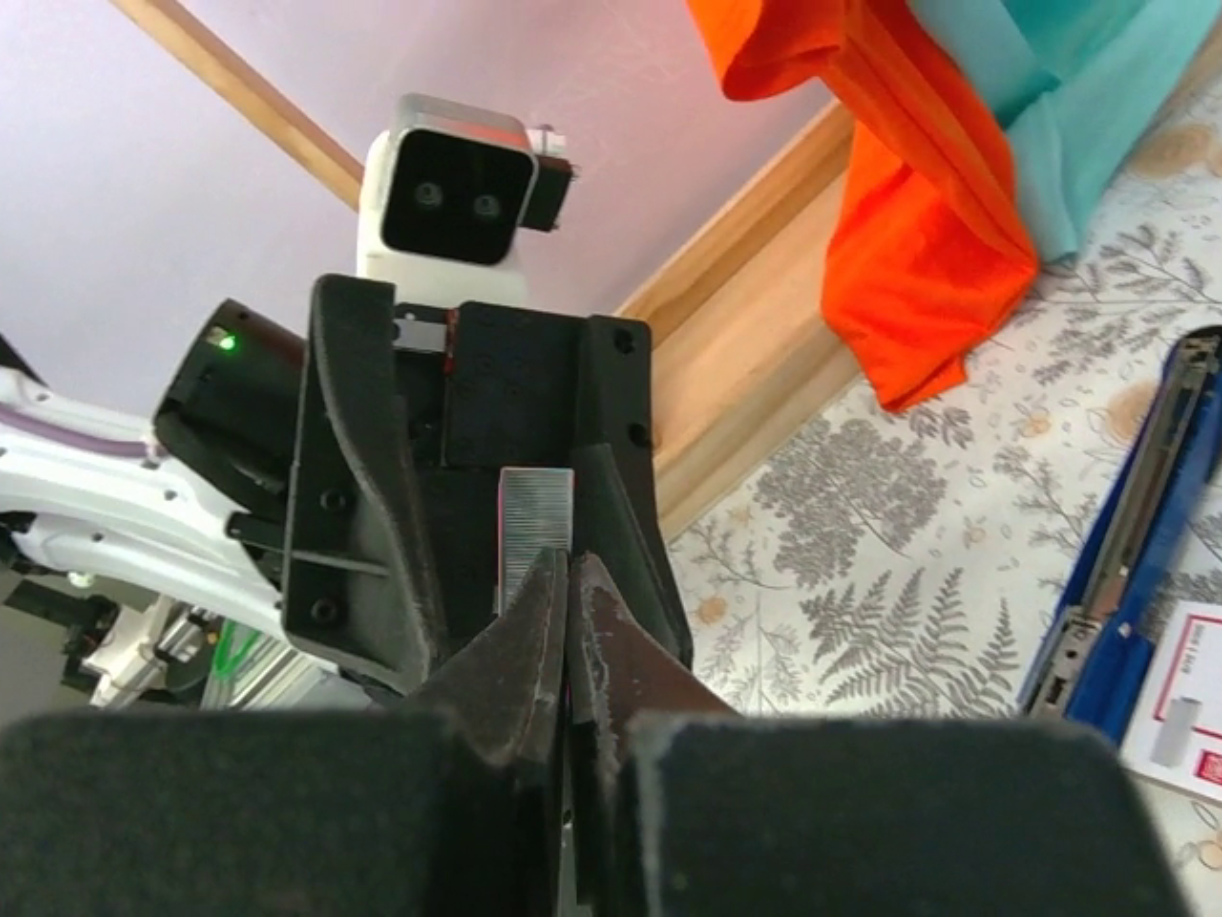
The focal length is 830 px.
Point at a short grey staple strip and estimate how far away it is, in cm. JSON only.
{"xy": [535, 532], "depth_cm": 14.3}
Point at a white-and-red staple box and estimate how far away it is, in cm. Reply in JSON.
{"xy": [1219, 698], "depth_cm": 28.2}
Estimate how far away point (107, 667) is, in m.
1.370
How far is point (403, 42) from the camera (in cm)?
60.8
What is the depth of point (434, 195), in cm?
24.7
